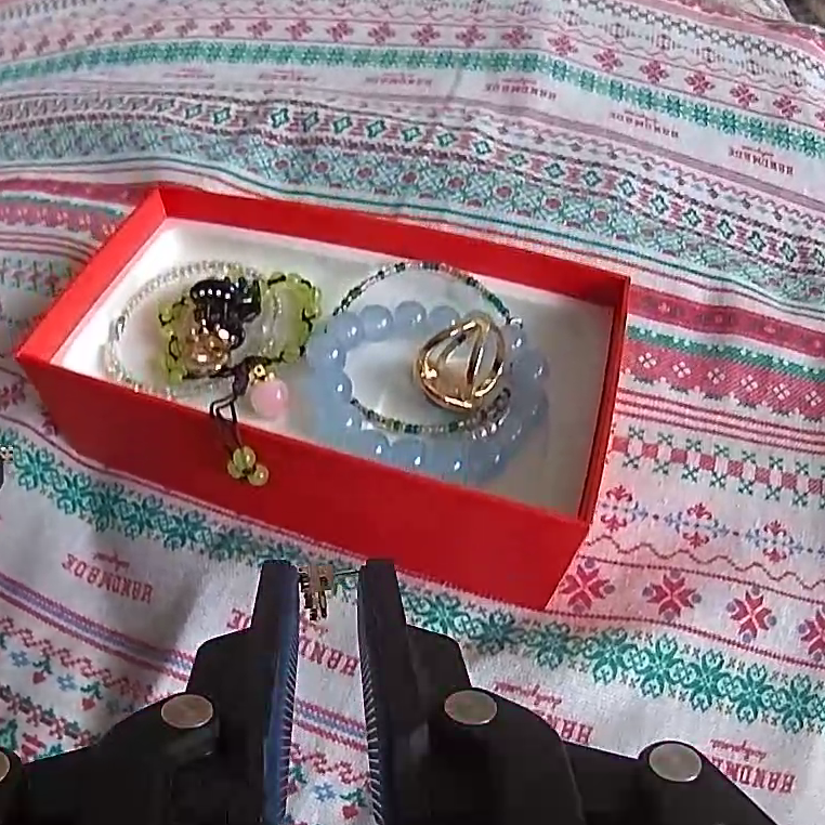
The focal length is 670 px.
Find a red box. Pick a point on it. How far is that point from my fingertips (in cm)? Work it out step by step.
Where the fingertips would meet: at (337, 595), depth ≈ 12.9 cm
Red box: at (468, 538), depth ≈ 17.2 cm
Ahead = object depth - fingertip depth = 17.2 - 12.9 = 4.3 cm
Right of the fingertips ≈ 3.5 cm
Down from the fingertips ≈ -0.3 cm
Distance = √(ahead² + right² + down²) = √(4.3² + 3.5² + (-0.3)²) = 5.6 cm
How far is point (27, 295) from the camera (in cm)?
27.5
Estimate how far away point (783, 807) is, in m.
0.139
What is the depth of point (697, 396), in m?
0.231
